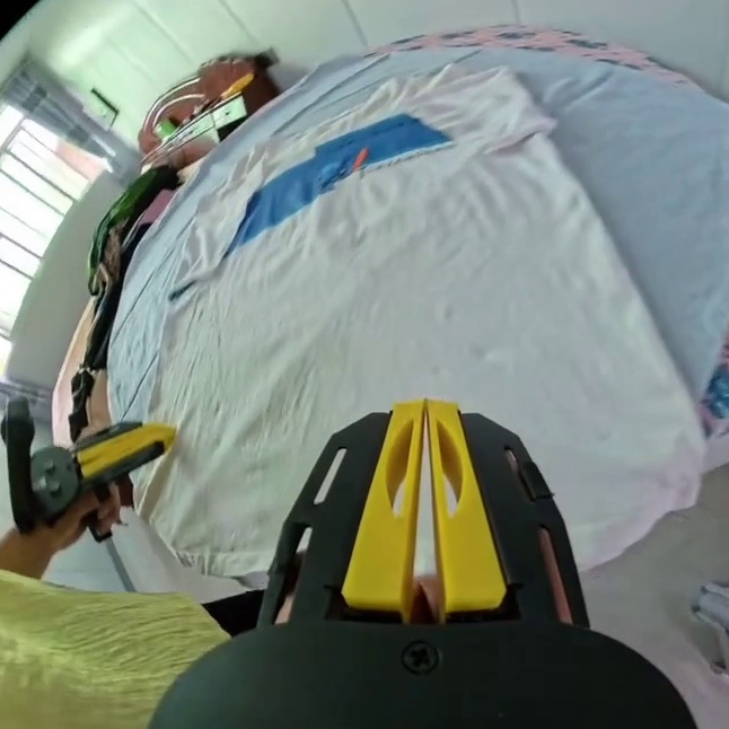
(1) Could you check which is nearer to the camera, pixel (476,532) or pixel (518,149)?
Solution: pixel (476,532)
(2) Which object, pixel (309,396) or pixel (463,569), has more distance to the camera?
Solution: pixel (309,396)
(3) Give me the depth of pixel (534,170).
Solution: 31.6 centimetres
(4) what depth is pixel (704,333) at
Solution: 16.8 centimetres
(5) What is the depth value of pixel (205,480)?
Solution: 35.0 centimetres
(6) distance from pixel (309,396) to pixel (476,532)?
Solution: 27.2 centimetres
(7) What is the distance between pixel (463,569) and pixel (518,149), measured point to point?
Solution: 46.3 centimetres
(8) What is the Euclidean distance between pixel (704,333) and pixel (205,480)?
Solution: 54.5 centimetres
